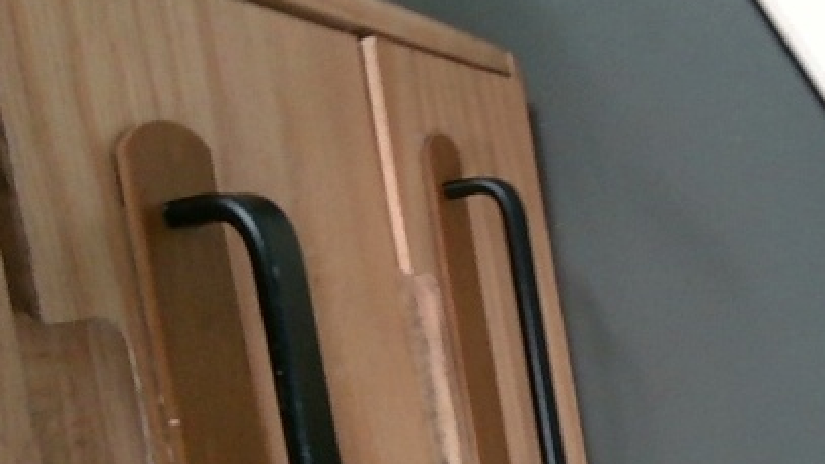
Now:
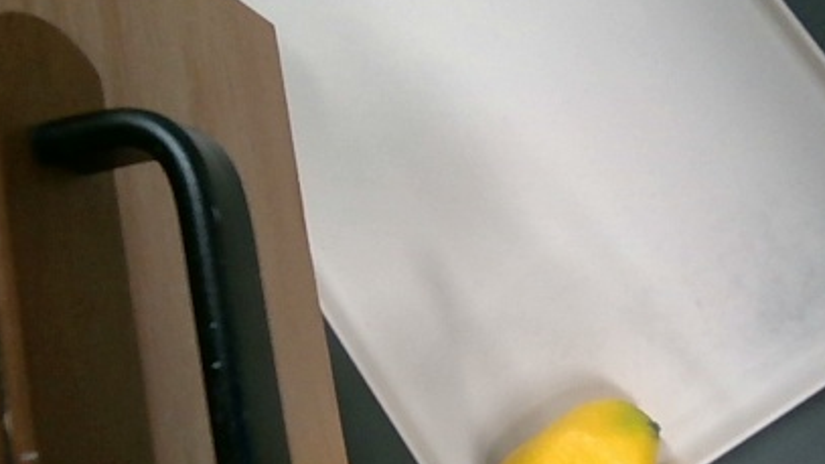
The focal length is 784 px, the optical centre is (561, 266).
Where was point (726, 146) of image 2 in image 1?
out of view
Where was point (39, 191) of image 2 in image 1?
moved
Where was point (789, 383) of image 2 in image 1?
out of view
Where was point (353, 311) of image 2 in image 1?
out of view
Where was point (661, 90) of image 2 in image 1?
out of view
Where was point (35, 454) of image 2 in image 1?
moved
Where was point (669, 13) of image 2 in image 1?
out of view
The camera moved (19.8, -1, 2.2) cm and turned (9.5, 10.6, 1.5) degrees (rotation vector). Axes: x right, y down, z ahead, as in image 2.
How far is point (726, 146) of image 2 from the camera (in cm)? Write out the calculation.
Same point in image 1: out of view, so can't triangulate
Depth: about 37.2 cm
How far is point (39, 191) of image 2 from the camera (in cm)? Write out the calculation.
Same point in image 1: it moved, so can't triangulate
Depth: about 14.0 cm
